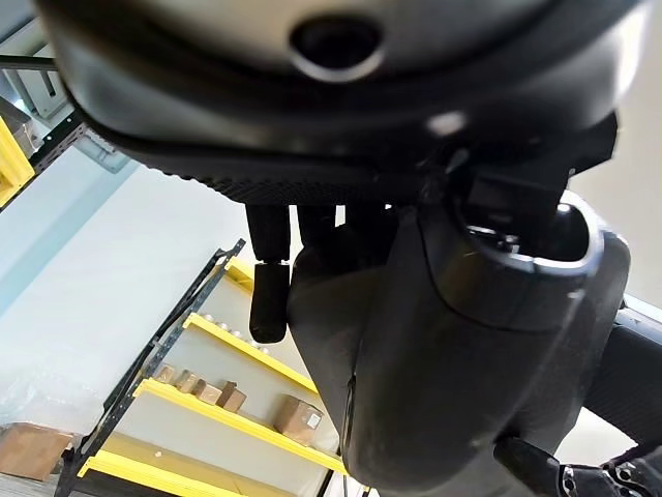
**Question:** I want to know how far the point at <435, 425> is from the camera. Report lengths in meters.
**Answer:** Roughly 0.075 m.

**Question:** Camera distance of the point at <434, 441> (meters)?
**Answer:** Roughly 0.077 m.

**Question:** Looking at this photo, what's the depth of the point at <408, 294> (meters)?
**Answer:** Roughly 0.068 m.

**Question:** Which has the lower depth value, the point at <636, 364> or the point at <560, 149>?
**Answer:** The point at <560, 149>.

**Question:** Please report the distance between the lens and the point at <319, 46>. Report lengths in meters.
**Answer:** Roughly 0.048 m.

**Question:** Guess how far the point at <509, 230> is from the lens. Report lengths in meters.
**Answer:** Roughly 0.066 m.

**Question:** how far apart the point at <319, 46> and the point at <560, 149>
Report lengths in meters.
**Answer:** Roughly 0.048 m.

